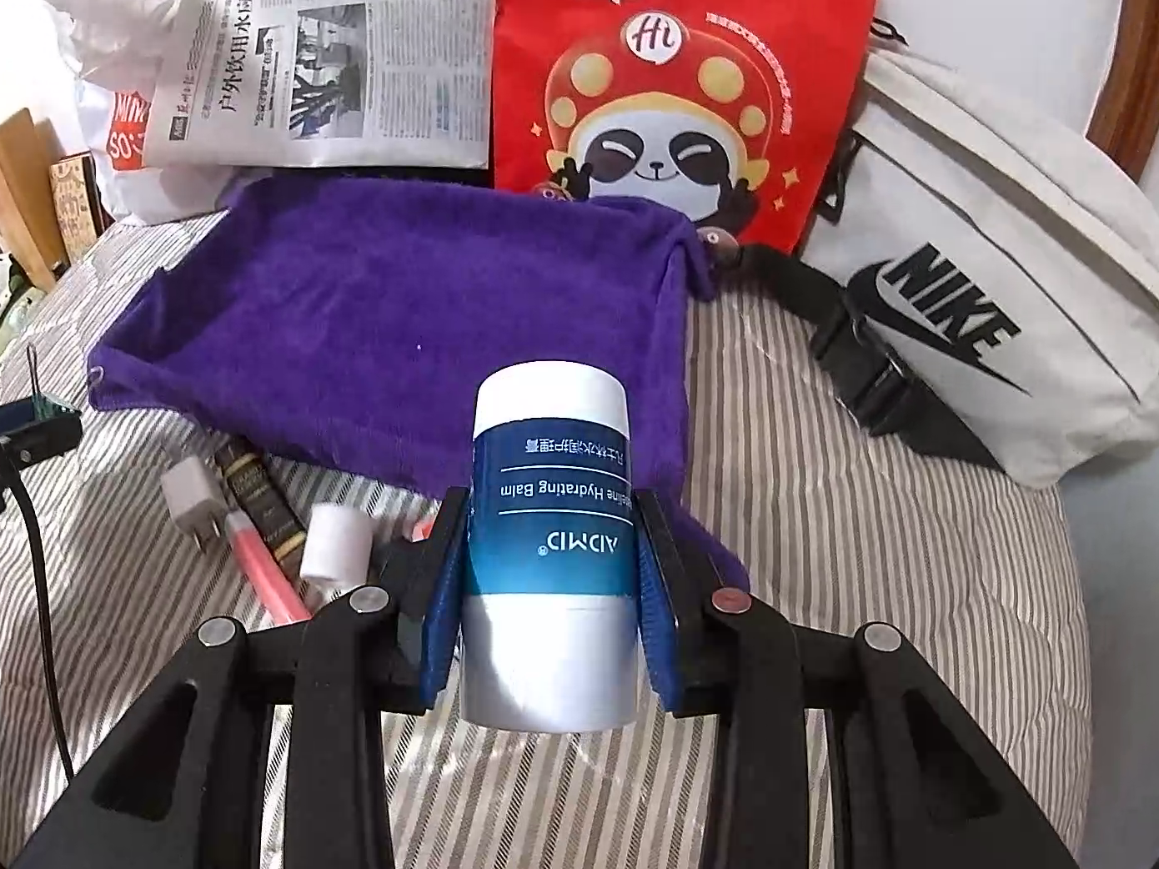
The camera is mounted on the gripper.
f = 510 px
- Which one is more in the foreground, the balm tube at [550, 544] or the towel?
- the balm tube
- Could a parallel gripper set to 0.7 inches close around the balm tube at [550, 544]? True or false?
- false
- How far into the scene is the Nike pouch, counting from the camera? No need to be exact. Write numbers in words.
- nine inches
